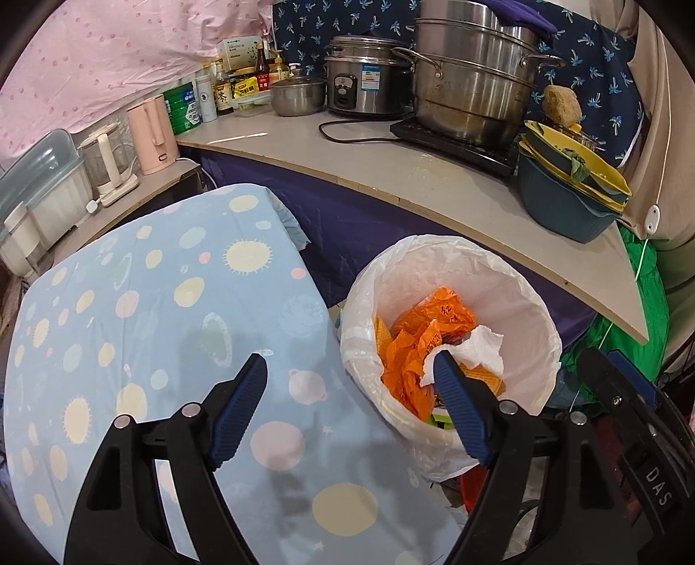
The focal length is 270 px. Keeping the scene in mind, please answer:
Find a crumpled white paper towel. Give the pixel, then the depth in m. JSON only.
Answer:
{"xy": [478, 348], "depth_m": 0.287}

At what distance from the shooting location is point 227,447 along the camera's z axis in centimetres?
6.3

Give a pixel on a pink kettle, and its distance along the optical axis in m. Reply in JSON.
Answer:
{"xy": [152, 128], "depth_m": 0.521}

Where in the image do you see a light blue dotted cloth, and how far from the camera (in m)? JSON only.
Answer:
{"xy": [130, 313], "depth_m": 0.267}

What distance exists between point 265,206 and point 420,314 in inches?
12.09

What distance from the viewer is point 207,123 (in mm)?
754

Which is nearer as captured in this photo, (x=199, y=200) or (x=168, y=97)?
(x=199, y=200)

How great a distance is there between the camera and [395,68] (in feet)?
1.777

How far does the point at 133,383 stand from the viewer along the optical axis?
208 millimetres

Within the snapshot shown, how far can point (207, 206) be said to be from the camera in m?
0.418

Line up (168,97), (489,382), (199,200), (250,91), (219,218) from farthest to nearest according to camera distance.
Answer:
1. (250,91)
2. (168,97)
3. (199,200)
4. (219,218)
5. (489,382)

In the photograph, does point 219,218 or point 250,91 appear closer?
point 219,218

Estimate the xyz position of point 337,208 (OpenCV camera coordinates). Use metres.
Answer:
(-0.025, -0.164, 0.580)

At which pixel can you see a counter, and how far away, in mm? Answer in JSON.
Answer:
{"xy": [456, 183], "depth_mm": 426}

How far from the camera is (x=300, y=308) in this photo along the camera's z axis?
29.6 centimetres

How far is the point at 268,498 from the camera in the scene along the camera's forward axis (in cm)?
16.2

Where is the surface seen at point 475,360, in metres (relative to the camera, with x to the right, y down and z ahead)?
(0.151, 0.093, 0.282)

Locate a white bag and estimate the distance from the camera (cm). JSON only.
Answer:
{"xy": [530, 300], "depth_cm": 27.4}

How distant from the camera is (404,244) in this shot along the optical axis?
0.992 ft

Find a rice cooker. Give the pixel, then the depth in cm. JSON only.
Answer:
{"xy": [365, 87], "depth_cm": 57.6}

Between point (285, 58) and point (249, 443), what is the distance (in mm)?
1359

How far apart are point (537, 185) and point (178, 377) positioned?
55.1 cm

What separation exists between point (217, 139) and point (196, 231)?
1.380 ft
